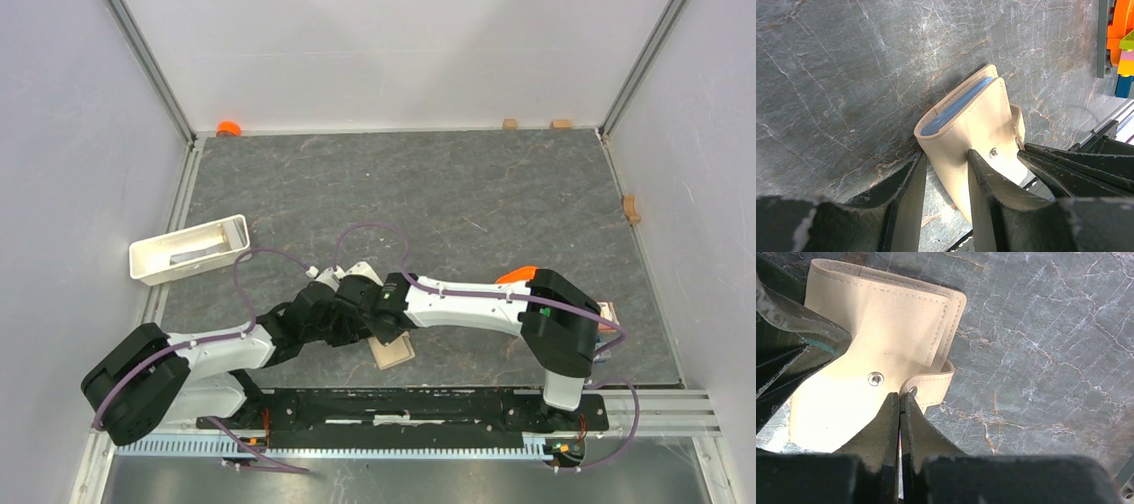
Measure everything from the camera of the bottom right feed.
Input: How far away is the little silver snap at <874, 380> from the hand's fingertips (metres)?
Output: 0.02 m.
